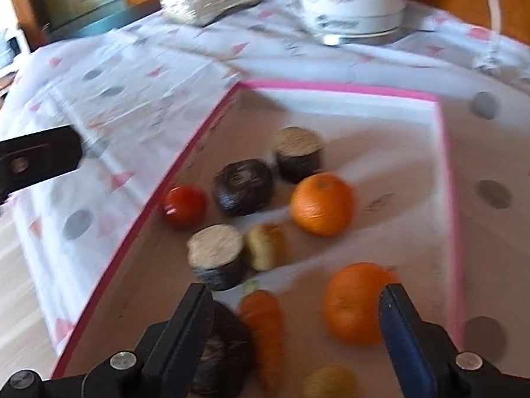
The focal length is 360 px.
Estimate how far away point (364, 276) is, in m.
0.165
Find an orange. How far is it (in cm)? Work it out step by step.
Position in the image: (351, 302)
Edge pixels: (344, 343), (370, 262)
Size in the image = √((370 − 344)² + (343 − 262)²) = 85 px
True size ≈ 4.1 cm
Distance = focal length × true size / size in the image = 360 × 4.1 / 85 = 17.4 cm
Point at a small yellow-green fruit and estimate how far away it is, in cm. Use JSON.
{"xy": [329, 391], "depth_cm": 13.8}
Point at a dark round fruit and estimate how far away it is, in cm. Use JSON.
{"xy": [222, 361], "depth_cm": 14.8}
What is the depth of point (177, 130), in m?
0.333
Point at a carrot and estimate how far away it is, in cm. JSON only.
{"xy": [267, 333], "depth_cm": 16.7}
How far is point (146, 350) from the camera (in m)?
0.079
